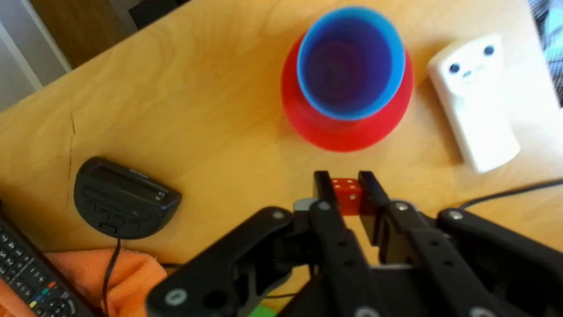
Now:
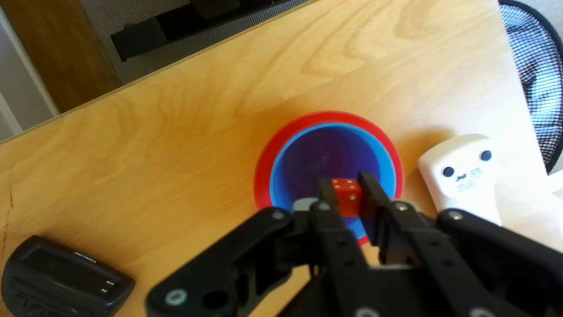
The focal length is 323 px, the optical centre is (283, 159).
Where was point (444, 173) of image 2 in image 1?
[450, 70]
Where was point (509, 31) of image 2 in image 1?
out of view
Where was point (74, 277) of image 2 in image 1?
[132, 186]
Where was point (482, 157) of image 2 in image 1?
[485, 52]
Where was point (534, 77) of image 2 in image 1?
[547, 11]
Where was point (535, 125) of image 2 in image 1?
[548, 58]
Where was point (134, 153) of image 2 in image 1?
[173, 77]
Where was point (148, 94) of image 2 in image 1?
[182, 22]
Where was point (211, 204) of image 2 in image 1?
[243, 121]
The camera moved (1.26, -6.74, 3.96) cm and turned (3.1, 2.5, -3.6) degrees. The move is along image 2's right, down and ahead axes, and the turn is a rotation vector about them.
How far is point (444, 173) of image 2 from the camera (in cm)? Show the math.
In image 1: (450, 70)
Lens distortion: small
Without the rotation = (450, 70) rotated by (-3.1, -2.5, 3.6) degrees = (435, 100)
Parallax in y = 100 - 173 = -73 px
Pixels from centre = 100 - 159 = -59 px
Depth = (focal length · move down - pixels from centre · move ahead) / parallax = (323 · (-6.74) - (-59) · 3.96) / (-73) = (-2177.02 - (-233.64)) / (-73) = -1943.38 / (-73) = 26.6 cm
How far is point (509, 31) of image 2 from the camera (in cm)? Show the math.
In image 1: out of view, so can't triangulate
Depth ≈ 64.3 cm
